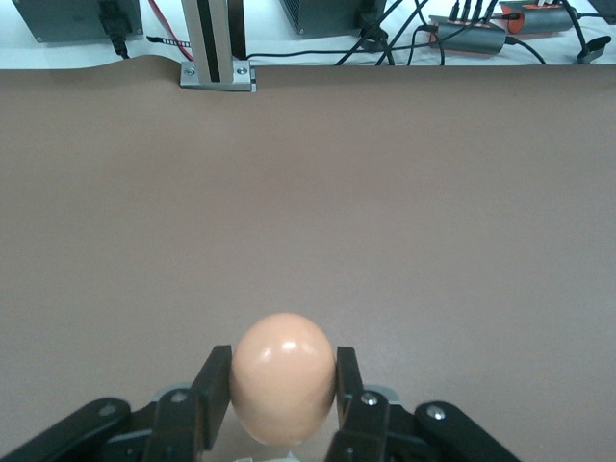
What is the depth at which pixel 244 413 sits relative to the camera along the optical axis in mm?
137

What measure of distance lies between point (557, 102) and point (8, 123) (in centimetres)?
64.8

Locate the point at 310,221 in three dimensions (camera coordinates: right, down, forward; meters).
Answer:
(0.000, -0.010, 0.359)

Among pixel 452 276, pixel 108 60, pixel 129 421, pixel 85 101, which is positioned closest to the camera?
pixel 129 421

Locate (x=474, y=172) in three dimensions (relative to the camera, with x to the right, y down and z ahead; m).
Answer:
(0.180, -0.066, 0.407)

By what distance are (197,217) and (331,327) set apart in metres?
0.161

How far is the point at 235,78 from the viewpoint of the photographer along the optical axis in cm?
43.6

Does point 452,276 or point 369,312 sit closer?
point 369,312

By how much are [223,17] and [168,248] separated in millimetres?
235

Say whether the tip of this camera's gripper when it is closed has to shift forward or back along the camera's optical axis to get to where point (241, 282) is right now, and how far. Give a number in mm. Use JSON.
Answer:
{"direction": "forward", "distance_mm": 160}

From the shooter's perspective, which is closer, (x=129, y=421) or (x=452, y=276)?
(x=129, y=421)

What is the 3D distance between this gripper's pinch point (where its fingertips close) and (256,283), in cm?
16.5

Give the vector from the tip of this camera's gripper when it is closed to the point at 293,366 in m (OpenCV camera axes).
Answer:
(0.005, -0.012, -0.030)

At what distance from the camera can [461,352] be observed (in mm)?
307

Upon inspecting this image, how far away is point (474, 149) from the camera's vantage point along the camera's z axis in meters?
0.424

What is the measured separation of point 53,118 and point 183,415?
1.361 ft

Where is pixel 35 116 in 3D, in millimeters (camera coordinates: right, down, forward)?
(-296, -124, 397)

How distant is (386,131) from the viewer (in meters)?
0.428

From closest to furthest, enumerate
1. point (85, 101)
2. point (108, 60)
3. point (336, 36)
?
1. point (85, 101)
2. point (108, 60)
3. point (336, 36)

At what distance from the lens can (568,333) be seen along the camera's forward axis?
323 mm

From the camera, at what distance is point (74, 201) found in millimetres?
349

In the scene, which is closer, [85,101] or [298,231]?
[298,231]

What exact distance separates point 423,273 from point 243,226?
0.172 meters

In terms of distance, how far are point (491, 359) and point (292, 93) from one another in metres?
0.351

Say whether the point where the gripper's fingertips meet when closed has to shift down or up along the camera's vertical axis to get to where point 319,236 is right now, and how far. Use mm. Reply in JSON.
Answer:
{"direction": "up", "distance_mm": 56}

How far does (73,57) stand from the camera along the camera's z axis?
1.470ft

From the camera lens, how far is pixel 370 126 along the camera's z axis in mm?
429
